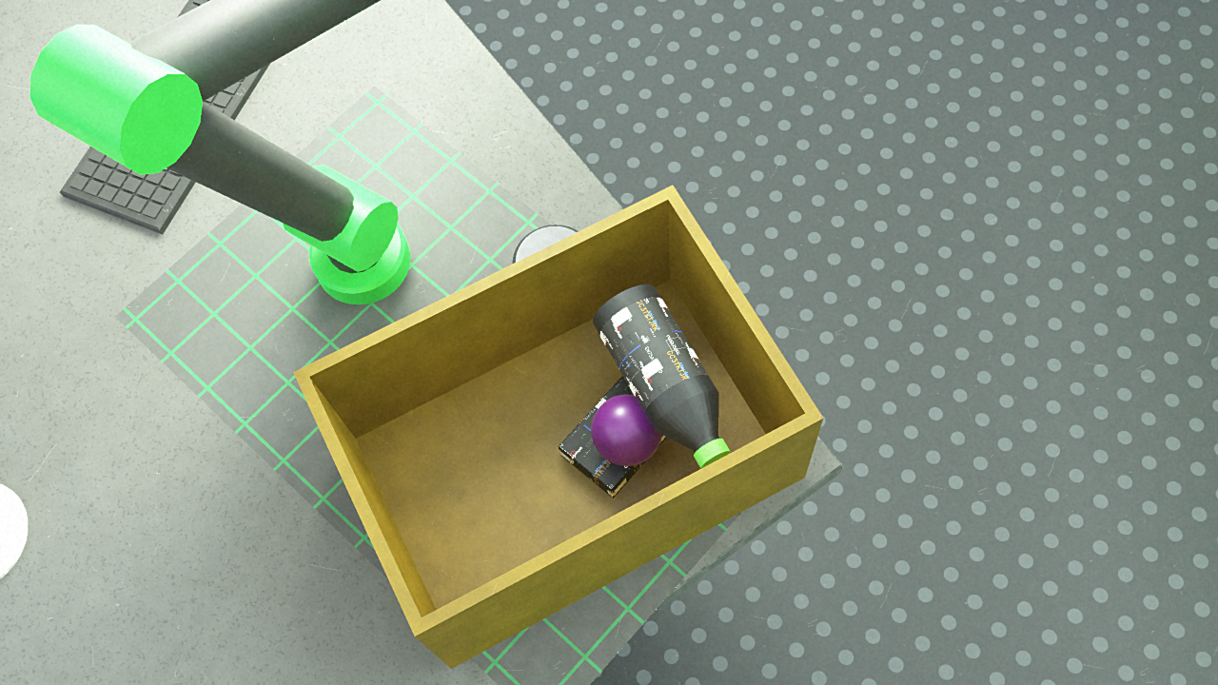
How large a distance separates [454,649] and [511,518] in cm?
15.2

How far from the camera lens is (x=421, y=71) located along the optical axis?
1.406 meters

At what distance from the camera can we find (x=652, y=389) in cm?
109.2

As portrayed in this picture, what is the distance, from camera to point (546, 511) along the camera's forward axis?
46.84 inches

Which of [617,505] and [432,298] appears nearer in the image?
[617,505]

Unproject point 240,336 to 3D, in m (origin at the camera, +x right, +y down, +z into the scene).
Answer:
(-0.384, -0.006, 1.285)

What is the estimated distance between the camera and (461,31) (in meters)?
1.425

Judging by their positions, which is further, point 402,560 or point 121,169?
point 121,169

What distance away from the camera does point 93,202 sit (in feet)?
4.410

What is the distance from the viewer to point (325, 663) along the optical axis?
1.147 metres

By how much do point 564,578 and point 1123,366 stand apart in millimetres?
1367

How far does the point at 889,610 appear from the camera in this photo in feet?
6.355

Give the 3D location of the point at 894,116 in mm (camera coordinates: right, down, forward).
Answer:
(532, -421, 2294)

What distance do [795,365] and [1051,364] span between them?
43.0 cm

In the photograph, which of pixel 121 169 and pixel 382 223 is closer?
pixel 382 223

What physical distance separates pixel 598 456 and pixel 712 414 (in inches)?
5.59

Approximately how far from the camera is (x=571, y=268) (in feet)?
3.772

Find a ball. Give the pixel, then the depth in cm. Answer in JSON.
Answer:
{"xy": [623, 432], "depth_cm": 111.9}
